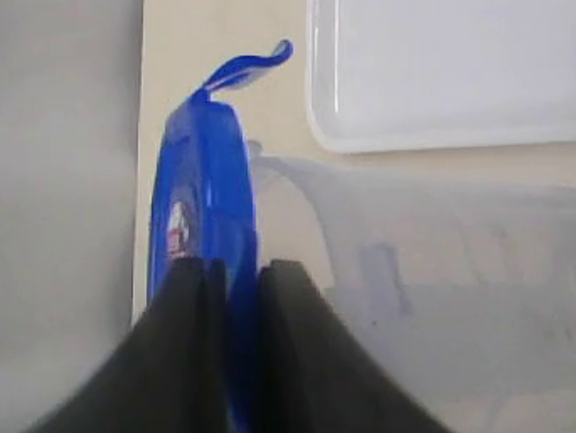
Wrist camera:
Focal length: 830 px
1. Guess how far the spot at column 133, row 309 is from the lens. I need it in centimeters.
66.4 centimeters
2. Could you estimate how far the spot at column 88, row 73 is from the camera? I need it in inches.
24.9 inches
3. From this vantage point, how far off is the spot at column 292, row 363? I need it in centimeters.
9.0 centimeters
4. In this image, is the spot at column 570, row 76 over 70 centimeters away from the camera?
no
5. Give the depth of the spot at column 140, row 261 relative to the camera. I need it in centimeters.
66.0 centimeters
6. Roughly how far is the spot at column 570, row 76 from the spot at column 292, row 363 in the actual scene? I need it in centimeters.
25.7 centimeters
